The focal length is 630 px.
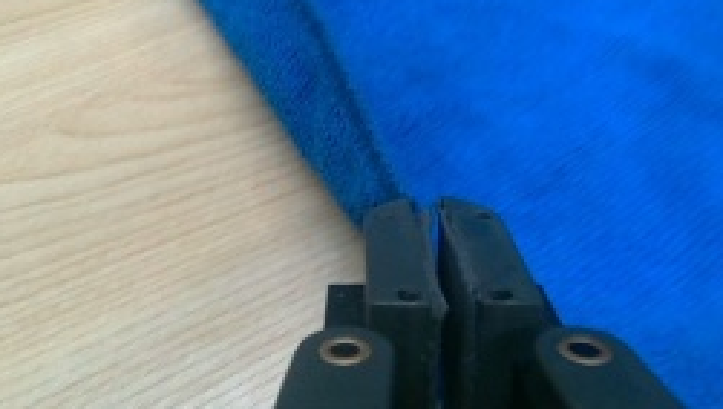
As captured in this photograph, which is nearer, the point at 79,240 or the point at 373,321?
the point at 373,321

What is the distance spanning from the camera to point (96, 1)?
0.597ft

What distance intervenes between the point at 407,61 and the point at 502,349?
11.1 centimetres

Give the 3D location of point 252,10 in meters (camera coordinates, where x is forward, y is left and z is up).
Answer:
(0.169, 0.029, 0.052)

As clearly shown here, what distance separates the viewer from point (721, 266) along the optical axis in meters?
0.144

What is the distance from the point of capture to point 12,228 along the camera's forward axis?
0.466ft

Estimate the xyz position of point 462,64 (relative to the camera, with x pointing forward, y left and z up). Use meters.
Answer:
(0.174, -0.028, 0.039)

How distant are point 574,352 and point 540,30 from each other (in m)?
0.132

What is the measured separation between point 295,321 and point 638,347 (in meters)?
0.069

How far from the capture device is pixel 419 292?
82 mm

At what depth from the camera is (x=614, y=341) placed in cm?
7.3

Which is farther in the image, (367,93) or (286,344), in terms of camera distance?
(367,93)

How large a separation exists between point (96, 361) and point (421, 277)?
78 millimetres

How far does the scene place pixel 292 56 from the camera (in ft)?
0.523

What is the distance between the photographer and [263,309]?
0.441ft

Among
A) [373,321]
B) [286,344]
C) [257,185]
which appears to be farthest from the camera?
[257,185]

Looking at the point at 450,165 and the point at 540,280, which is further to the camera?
the point at 450,165

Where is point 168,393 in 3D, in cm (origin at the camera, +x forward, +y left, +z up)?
(12.4, 3.9, -3.8)

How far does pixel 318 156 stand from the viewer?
14.8 centimetres

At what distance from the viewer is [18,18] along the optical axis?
0.177 meters

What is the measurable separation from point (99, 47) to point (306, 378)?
14.0 cm

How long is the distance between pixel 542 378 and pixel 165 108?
0.126m

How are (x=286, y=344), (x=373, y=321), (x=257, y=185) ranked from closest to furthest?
(x=373, y=321), (x=286, y=344), (x=257, y=185)
